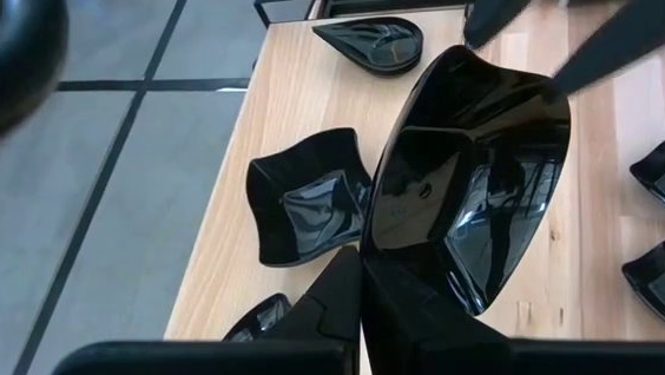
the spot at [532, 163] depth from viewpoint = 0.12 m
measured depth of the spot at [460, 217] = 0.12 m
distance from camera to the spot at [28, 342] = 1.63 m
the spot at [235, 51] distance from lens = 1.99 m
